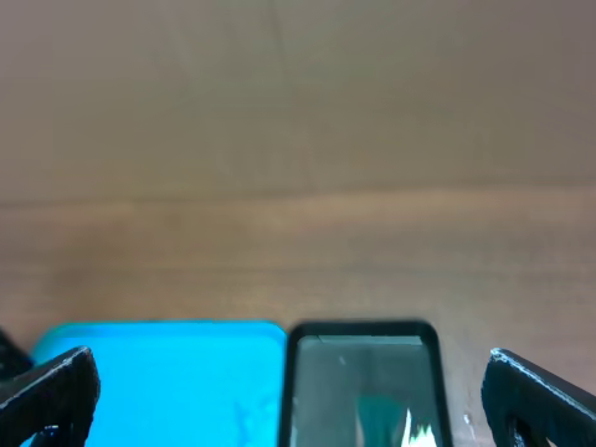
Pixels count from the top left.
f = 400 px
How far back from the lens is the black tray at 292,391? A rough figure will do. 20 in or so.
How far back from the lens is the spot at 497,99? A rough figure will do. 22 in or so.
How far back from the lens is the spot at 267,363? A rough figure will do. 21 in or so.
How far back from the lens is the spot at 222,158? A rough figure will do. 28 in or so.
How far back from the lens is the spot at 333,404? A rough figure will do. 19 in or so.
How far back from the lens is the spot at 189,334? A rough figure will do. 23 in or so.
